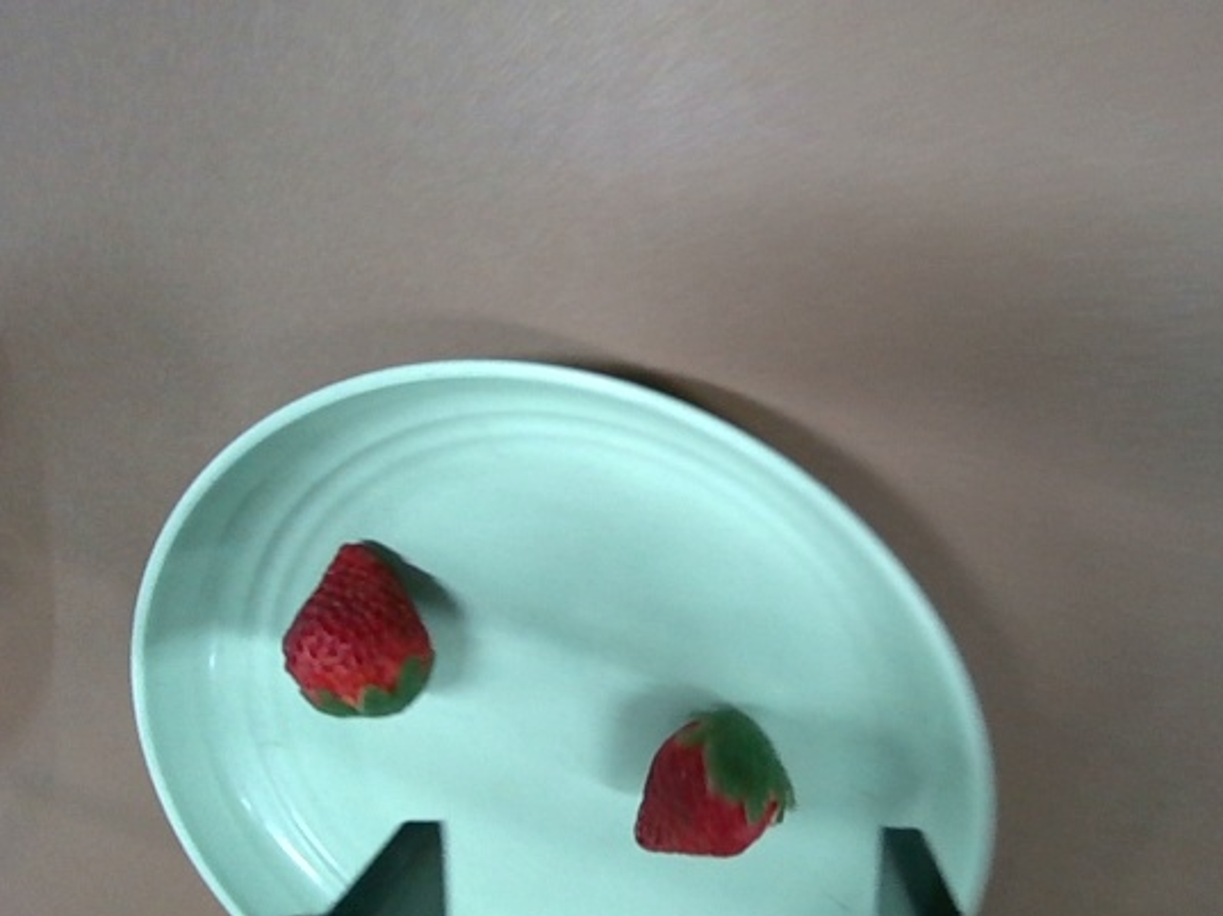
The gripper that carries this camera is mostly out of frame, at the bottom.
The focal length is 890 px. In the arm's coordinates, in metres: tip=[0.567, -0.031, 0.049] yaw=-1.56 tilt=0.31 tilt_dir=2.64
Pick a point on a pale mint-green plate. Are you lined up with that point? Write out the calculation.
Pale mint-green plate: pixel (636, 568)
Spot straight below the gripper: (689, 800)
Offset right in the image ≈ -0.015 m
Offset up in the image ≈ 0.044 m
Image right, in the arm's axes = (cos(yaw), sin(yaw)) = (cos(-1.56), sin(-1.56)) = (0.011, -1.000)
Image up, in the arm's axes = (-sin(yaw), cos(yaw)) = (1.000, 0.011)
Move = offset right × image right + offset up × image up = -0.015 × (0.011, -1.000) + 0.044 × (1.000, 0.011) = (0.044, 0.015) m
New position = tip + move = (0.567, -0.031) + (0.044, 0.015) = (0.611, -0.016) m
Distance to move = √(0.044² + 0.015²) = 0.046 m
Lined up (within 0.02 m)? 0.046 ≥ 0.02, so no
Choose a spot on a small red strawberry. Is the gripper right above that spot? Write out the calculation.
Small red strawberry: pixel (718, 787)
Spot straight below the gripper: (689, 800)
Offset right in the image ≈ 0.006 m
Offset up in the image ≈ 0.003 m
Image right, in the arm's axes = (cos(yaw), sin(yaw)) = (cos(-1.56), sin(-1.56)) = (0.011, -1.000)
Image up, in the arm's axes = (-sin(yaw), cos(yaw)) = (1.000, 0.011)
Move = offset right × image right + offset up × image up = 0.006 × (0.011, -1.000) + 0.003 × (1.000, 0.011) = (0.003, -0.006) m
New position = tip + move = (0.567, -0.031) + (0.003, -0.006) = (0.570, -0.037) m
Distance to move = √(0.003² + (-0.006)²) = 0.007 m
Lined up (within 0.02 m)? 0.007 < 0.02, so yes
